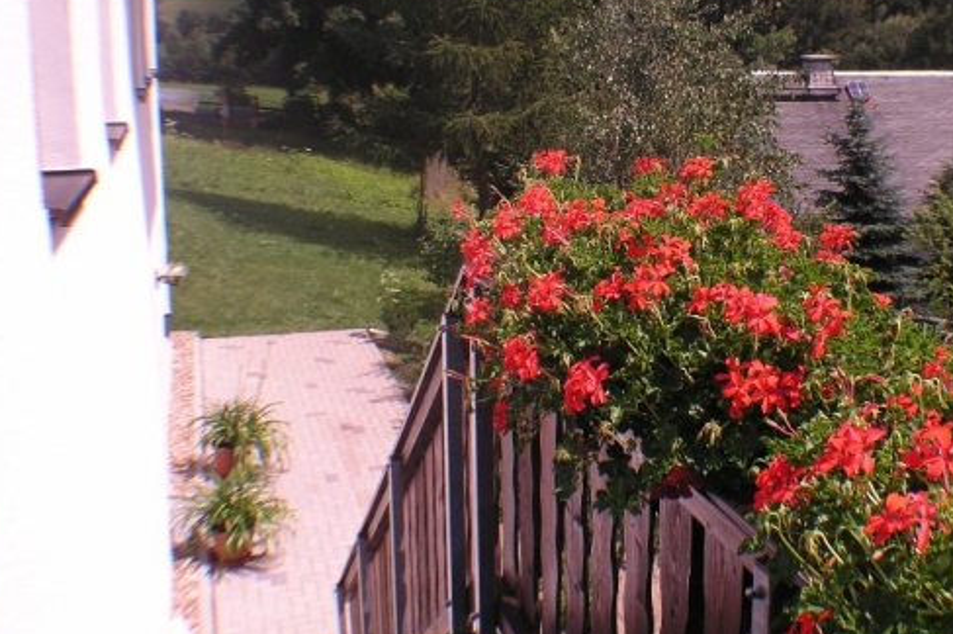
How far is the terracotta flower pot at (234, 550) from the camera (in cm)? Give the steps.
Opposite edges: (208, 547), (254, 547)
True size ≈ 30.0 cm
Size in the image = 254 - 208 = 46 px
Focal length ≈ 1050 px
Depth = focal length × true size / size in the image = 1050 × 30.0 / 46 = 684.8 cm
